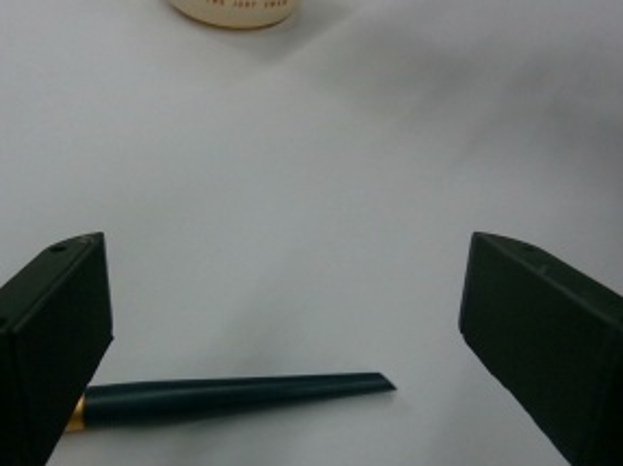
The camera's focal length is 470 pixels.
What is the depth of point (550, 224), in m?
0.233
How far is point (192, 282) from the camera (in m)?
0.187
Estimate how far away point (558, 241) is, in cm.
22.6
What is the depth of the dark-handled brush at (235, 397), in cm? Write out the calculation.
Physical size ~ 1.2 cm
Edges: (234, 378), (237, 413)
Size in pixels = sqrt((237 - 234)**2 + (413 - 378)**2) = 35 px
Depth = focal length * physical size / size in pixels = 470 * 1.2 / 35 = 16.1 cm
